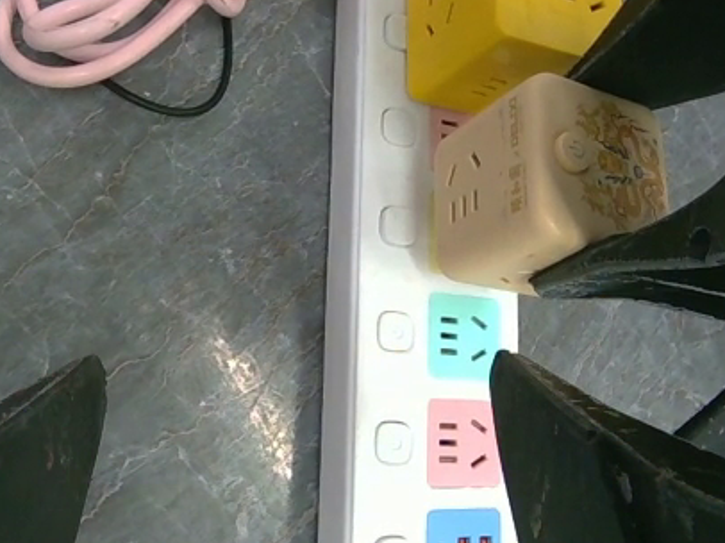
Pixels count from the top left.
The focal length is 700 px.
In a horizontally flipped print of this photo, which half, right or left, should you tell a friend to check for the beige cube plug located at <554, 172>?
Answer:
left
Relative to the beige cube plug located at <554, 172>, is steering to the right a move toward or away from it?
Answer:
toward
